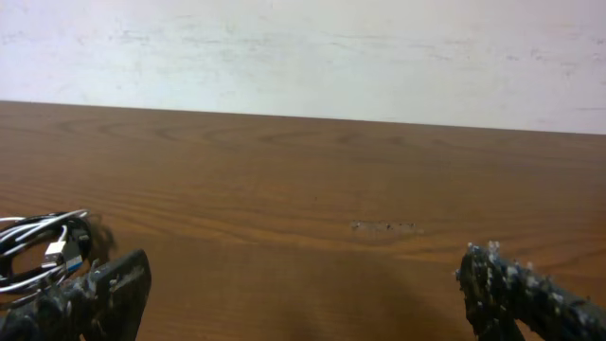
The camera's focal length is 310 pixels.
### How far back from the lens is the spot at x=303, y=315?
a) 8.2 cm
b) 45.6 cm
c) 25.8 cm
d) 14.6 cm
c) 25.8 cm

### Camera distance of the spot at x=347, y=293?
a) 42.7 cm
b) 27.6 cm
b) 27.6 cm

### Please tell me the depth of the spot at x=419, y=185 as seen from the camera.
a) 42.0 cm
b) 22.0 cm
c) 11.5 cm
a) 42.0 cm

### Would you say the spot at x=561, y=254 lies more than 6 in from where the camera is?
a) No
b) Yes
b) Yes

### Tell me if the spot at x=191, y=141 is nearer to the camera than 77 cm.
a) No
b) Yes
b) Yes

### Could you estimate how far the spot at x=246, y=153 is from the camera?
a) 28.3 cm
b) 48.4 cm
b) 48.4 cm

